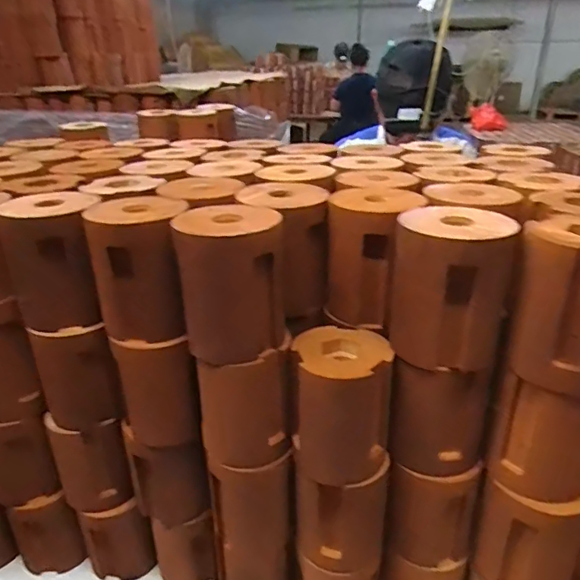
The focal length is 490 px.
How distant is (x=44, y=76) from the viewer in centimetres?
136.3

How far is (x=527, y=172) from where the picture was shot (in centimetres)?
48.5

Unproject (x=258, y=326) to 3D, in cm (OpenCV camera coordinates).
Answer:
(-2.3, 2.7, 36.3)

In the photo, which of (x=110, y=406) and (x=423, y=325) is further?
(x=110, y=406)

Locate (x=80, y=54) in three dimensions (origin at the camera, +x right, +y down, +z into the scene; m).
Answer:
(-0.628, -0.708, 1.483)

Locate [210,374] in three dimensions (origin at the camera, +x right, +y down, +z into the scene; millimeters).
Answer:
(-60, 64, 371)

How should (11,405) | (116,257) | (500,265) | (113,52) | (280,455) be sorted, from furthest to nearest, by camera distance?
(113,52) > (11,405) > (280,455) > (116,257) > (500,265)

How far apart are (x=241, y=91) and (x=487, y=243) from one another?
1345 mm

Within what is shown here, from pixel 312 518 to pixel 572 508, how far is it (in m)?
0.198

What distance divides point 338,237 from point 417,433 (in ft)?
0.544

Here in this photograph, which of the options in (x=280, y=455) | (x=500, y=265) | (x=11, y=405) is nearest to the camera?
(x=500, y=265)

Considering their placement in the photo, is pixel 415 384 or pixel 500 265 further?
pixel 415 384

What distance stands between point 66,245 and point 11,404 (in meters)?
0.177

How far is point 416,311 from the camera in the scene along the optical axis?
34.7cm

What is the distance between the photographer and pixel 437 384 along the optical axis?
360 mm

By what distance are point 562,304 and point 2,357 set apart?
457 mm

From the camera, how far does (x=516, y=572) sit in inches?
15.60

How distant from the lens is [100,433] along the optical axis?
17.92 inches

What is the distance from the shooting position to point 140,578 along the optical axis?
0.521m

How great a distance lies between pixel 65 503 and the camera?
0.501 meters

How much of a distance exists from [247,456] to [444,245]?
22.9 cm

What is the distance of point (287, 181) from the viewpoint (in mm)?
457

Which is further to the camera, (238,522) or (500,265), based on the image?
(238,522)
